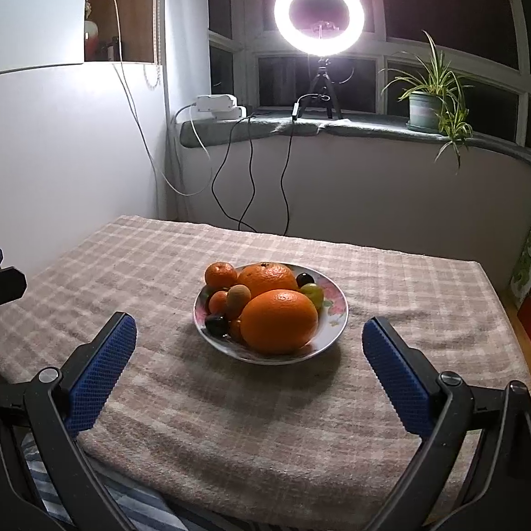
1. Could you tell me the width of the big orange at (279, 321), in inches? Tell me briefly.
Edge to edge, the big orange at (279, 321) spans 2.9 inches.
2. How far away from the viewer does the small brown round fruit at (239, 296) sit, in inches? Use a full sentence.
Along the camera's viewing axis, the small brown round fruit at (239, 296) is 11.4 inches out.
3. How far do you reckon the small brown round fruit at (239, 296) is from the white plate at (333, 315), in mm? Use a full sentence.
Measured in 3D, the distance from the small brown round fruit at (239, 296) to the white plate at (333, 315) is 113 millimetres.
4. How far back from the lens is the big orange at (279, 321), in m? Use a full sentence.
The big orange at (279, 321) is at a depth of 0.250 metres.
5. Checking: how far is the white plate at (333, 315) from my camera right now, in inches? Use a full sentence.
The white plate at (333, 315) is at a depth of 12.1 inches.
